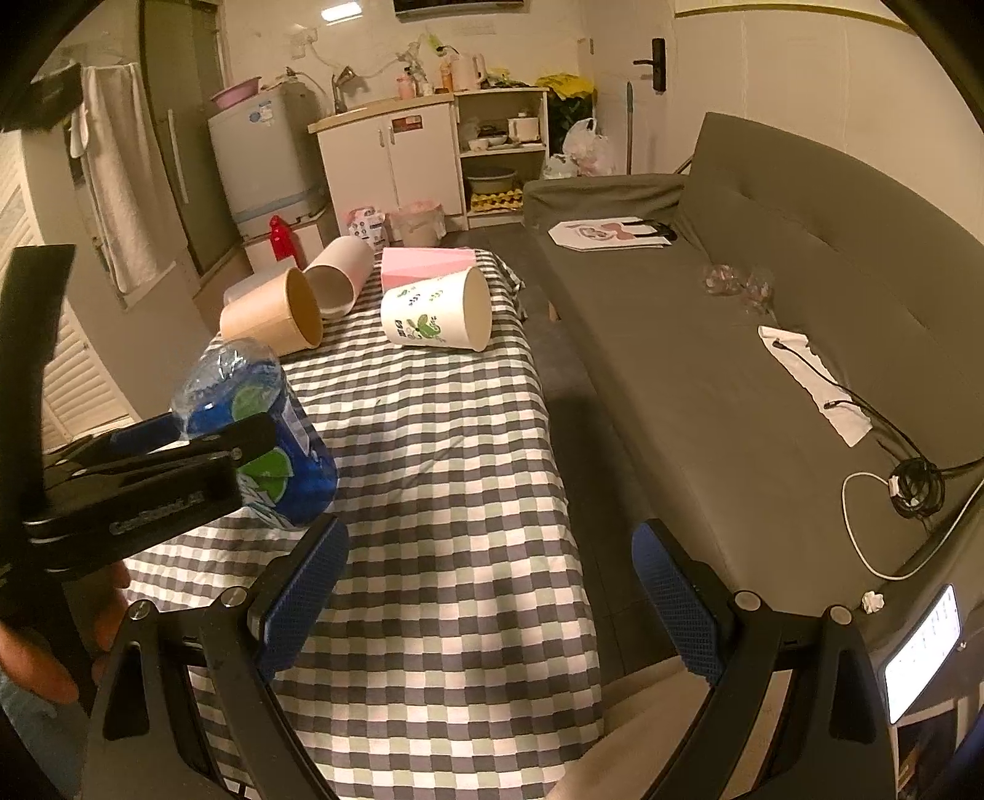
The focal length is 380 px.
Q1. With x set to the white cup at pixel 449,309's center column, would img[:, x:] contain the brown paper cup at pixel 278,315's center? Answer in JSON.
A1. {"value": "no"}

Q2. Reading the picture like a line of English text, which of the white cup at pixel 449,309 or the brown paper cup at pixel 278,315 would you reach first? Answer in JSON.
A2. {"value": "the brown paper cup"}

